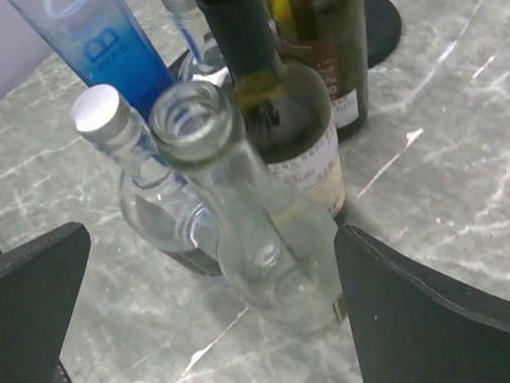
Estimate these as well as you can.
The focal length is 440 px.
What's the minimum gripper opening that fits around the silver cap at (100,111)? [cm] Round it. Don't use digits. three centimetres
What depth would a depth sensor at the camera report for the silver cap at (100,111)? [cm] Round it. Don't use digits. twenty-four centimetres
